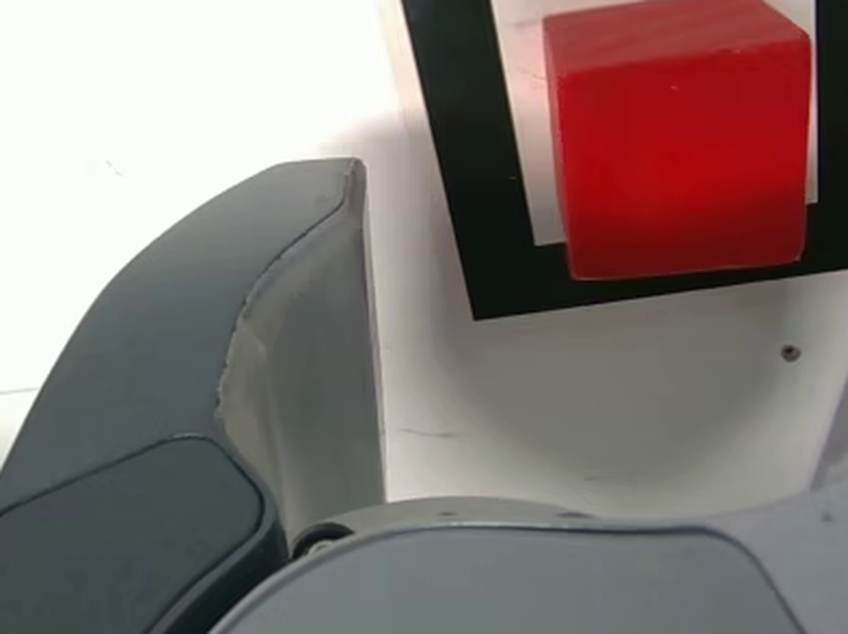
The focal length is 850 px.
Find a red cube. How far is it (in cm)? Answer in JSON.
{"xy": [678, 93], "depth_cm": 13.7}
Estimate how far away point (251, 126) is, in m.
0.19
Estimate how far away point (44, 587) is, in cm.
6.5
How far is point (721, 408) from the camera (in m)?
0.21
